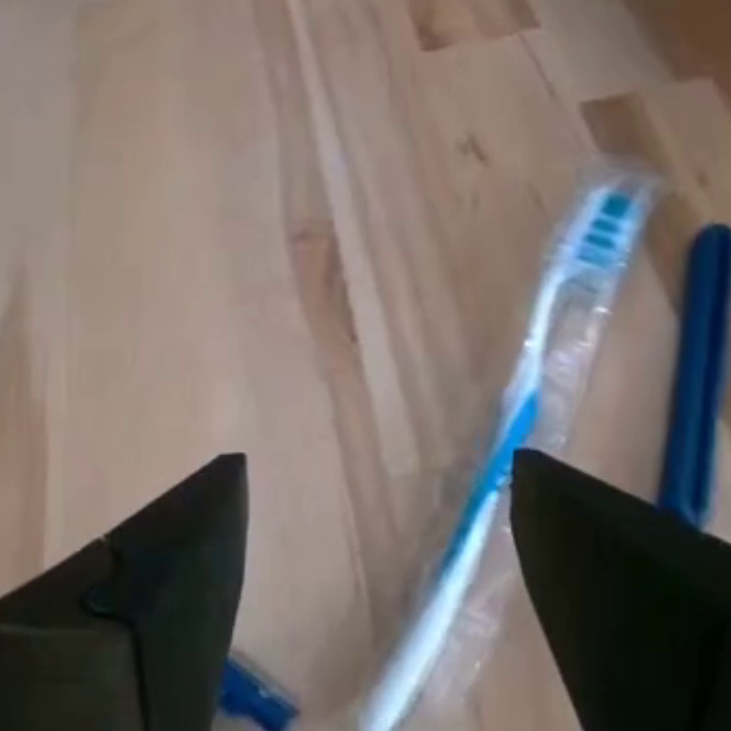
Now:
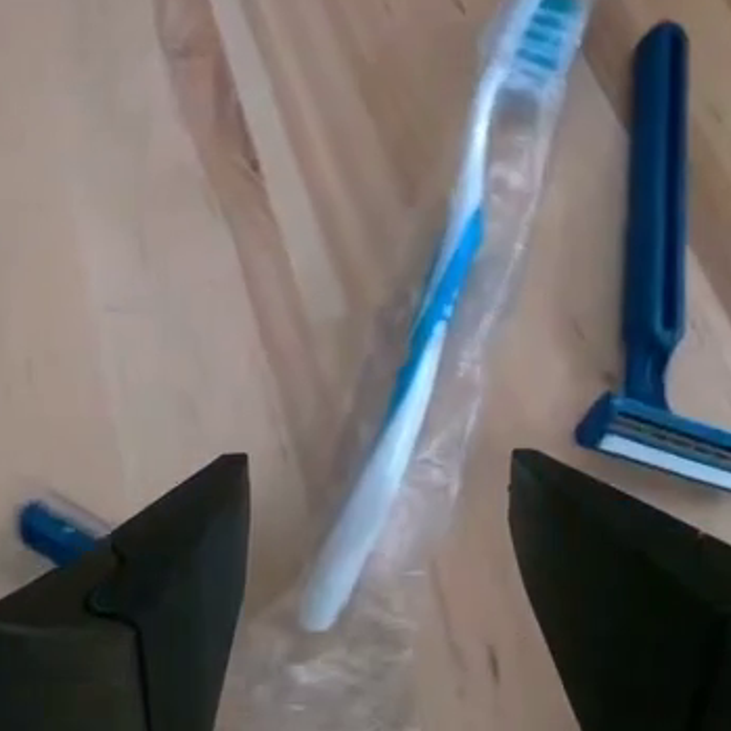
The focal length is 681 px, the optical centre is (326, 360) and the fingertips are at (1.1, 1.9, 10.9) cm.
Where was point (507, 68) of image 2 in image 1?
[569, 266]
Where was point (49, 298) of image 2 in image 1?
[186, 441]
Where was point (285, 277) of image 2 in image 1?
[371, 435]
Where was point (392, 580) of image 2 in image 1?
[440, 719]
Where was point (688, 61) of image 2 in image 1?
out of view
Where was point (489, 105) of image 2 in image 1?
[550, 297]
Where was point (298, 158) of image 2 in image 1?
[389, 331]
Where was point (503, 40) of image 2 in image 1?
[566, 243]
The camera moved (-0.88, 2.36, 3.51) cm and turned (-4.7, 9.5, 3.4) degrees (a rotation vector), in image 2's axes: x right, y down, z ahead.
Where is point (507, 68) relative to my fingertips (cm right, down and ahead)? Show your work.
Match in image 1: (569, 266)
Lens distortion: small
Corrected for the turn = (569, 266) rotated by (4.7, -9.5, -3.4) degrees = (443, 203)
Disparity in y = 203 - 68 = 135 px
Pixels from centre = 203 - 360 = -157 px
Depth = (focal length * move down - pixels from centre * move ahead) / disparity = (681 * 2.36 - (-157) * 3.51) / 135 = (1607.16 - (-551.07)) / 135 = 2158.23 / 135 = 16.0 cm
Right of the camera = (x - centre x) * depth / focal length = (507 - 326) * 16.0 / 681 = 4.3 cm
Down from the camera = (y - centre y) * depth / focal length = (68 - 360) * 16.0 / 681 = -6.9 cm
Offset = (right, down, depth) - fingertips = (4.3, -6.9, 16.0) - (1.1, 1.9, 10.9) = (3.2, -8.8, 5.1) cm
Between the fingers? no
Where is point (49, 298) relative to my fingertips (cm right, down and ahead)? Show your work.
Match in image 1: (186, 441)
Lens distortion: small
Corrected for the turn = (186, 441) rotated by (4.7, -9.5, -3.4) degrees = (68, 399)
Disparity in y = 399 - 298 = 101 px
Pixels from centre = 399 - 360 = 39 px
Depth = (focal length * move down - pixels from centre * move ahead) / disparity = (681 * 2.36 - 39 * 3.51) / 101 = (1607.16 - 136.89) / 101 = 1470.27 / 101 = 14.6 cm
Right of the camera = (x - centre x) * depth / focal length = (49 - 326) * 14.6 / 681 = -5.9 cm
Down from the camera = (y - centre y) * depth / focal length = (298 - 360) * 14.6 / 681 = -1.3 cm
Offset = (right, down, depth) - fingertips = (-5.9, -1.3, 14.6) - (1.1, 1.9, 10.9) = (-7.0, -3.2, 3.7) cm
Between the fingers? no
